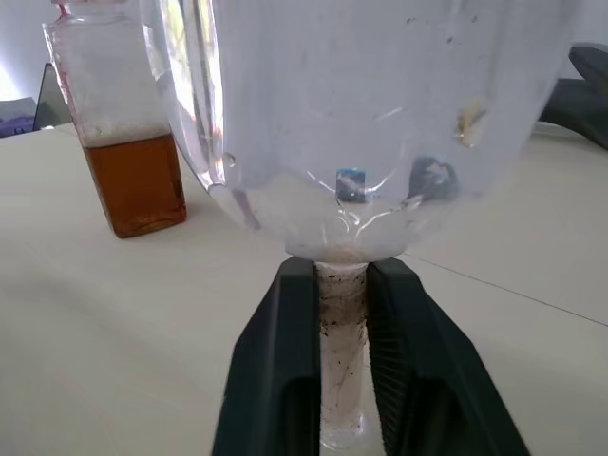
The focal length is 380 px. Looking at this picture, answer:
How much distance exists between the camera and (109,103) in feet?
0.755

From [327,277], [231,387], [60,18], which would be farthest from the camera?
[60,18]

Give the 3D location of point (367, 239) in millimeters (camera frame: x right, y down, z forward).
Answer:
(13, 3, 73)

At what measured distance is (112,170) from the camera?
0.247 m

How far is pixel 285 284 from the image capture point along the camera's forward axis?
0.247ft

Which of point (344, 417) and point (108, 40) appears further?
point (108, 40)

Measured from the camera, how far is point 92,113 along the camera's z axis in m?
0.228

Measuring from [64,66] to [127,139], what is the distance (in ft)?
0.171

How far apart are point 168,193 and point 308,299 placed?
0.741ft

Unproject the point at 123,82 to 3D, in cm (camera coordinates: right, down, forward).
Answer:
(-11.0, -9.0, 23.1)

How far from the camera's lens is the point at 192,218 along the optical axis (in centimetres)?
28.8

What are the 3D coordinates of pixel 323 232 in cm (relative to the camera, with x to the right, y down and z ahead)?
(0.5, 0.1, 7.3)

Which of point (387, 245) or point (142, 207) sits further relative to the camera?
point (142, 207)

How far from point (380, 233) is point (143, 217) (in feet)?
0.760

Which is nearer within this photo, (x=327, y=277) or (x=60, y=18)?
(x=327, y=277)

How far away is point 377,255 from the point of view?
0.077m

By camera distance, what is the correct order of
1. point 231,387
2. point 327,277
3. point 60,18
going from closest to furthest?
point 231,387
point 327,277
point 60,18

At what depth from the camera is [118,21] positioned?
8.75 inches

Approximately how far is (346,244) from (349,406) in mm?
52

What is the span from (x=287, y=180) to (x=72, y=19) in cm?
21.2

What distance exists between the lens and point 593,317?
0.181 meters

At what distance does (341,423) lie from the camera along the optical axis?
10.6 cm
